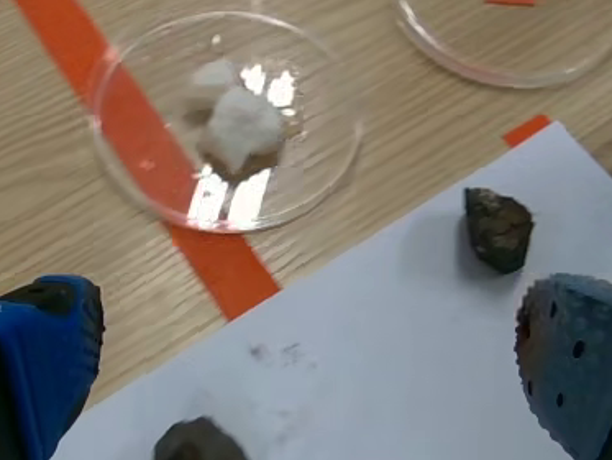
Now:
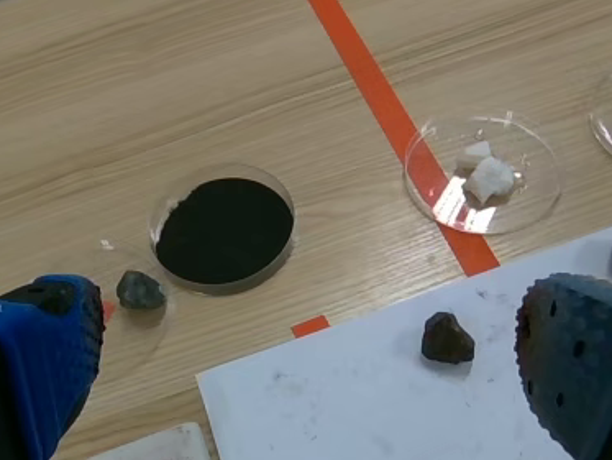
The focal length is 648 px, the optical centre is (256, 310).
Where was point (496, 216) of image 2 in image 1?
[262, 193]
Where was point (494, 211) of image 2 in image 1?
[258, 184]
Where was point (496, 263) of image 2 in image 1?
[273, 286]
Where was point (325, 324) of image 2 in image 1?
out of view
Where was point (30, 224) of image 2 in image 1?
out of view
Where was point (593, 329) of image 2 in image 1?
on the gripper
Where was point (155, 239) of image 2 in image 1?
out of view
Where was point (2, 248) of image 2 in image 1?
out of view
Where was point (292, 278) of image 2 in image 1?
out of view
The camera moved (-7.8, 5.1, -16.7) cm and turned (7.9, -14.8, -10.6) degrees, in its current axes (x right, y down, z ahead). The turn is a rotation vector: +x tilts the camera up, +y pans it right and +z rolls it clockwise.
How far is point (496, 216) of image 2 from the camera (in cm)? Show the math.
Match in image 1: (262, 193)
Lens distortion: small
Without the rotation = (262, 193) rotated by (-7.9, 14.8, 10.6) degrees = (446, 300)
Disparity in y = 300 − 216 = 84 px
Pixels from centre = 300 − 310 = -10 px
Depth = (focal length × move down − pixels from centre × move ahead) ÷ disparity = (648 × 5.1 − (-10) × (-16.7)) ÷ 84 = (3304.8 − 167) ÷ 84 = 3137.8 ÷ 84 = 37.4 cm
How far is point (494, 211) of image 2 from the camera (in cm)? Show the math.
Match in image 1: (258, 184)
Lens distortion: small
Without the rotation = (258, 184) rotated by (-7.9, 14.8, 10.6) degrees = (443, 290)
Disparity in y = 290 − 211 = 79 px
Pixels from centre = 290 − 310 = -20 px
Depth = (focal length × move down − pixels from centre × move ahead) ÷ disparity = (648 × 5.1 − (-20) × (-16.7)) ÷ 79 = (3304.8 − 334) ÷ 79 = 2970.8 ÷ 79 = 37.6 cm
